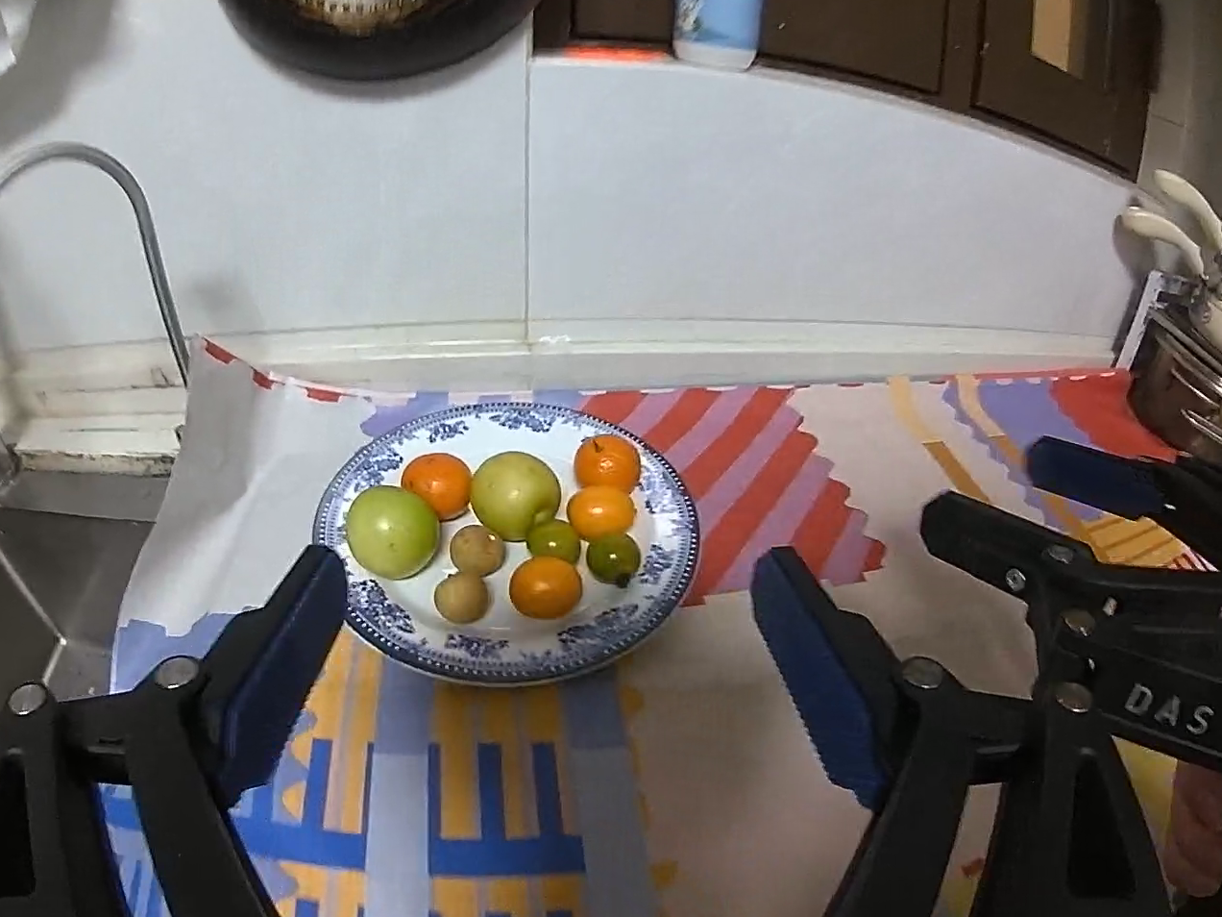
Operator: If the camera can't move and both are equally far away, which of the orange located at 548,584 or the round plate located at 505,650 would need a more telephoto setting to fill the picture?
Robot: The orange
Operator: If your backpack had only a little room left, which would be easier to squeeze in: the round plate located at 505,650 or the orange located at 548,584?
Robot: The orange
